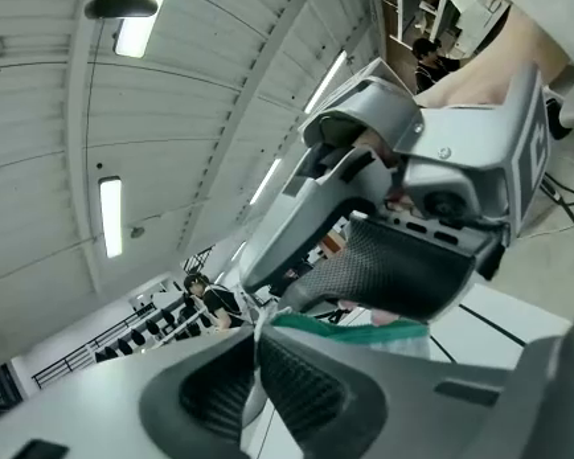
How much farther away does point (x=201, y=106) sit than point (x=402, y=127), in m? 1.81 m.
which is deeper point (x=94, y=114) or point (x=257, y=87) Point (x=257, y=87).
From the camera's point of view, is point (x=118, y=90) or point (x=183, y=115) farther away? Point (x=183, y=115).
Checking: how far is point (x=230, y=46) from my camera right now, in m? 1.59 m.
Straight-line distance, point (x=201, y=106) to point (x=118, y=90), in m? 0.98 m.
